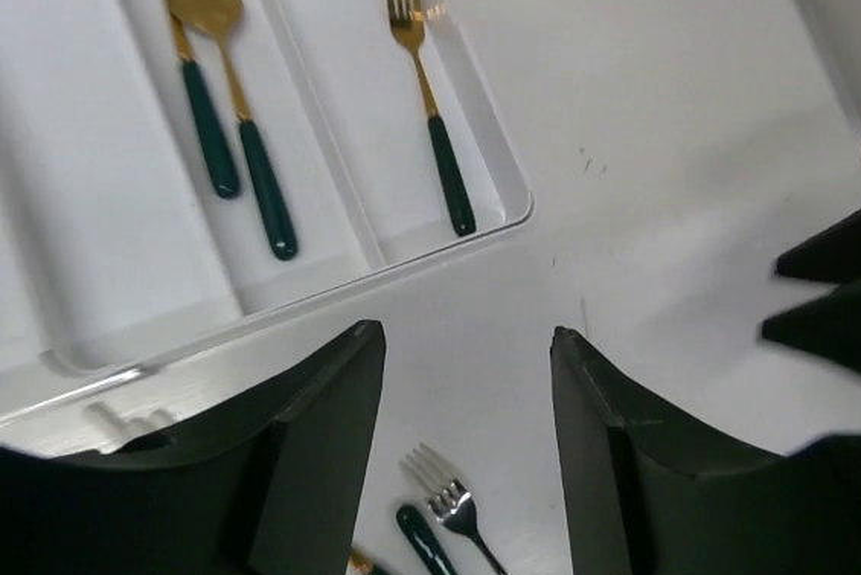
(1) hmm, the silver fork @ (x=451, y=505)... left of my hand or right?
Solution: left
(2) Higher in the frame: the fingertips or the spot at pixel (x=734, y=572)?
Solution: The fingertips
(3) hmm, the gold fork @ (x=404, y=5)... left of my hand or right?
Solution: left
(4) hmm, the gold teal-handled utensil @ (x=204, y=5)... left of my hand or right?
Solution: left
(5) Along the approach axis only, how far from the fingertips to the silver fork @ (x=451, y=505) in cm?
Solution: 3.7
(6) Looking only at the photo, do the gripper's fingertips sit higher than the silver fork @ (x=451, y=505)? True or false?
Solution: True
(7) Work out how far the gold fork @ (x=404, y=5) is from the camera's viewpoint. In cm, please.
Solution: 40.3
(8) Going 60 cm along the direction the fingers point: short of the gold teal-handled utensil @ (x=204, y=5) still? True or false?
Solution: False
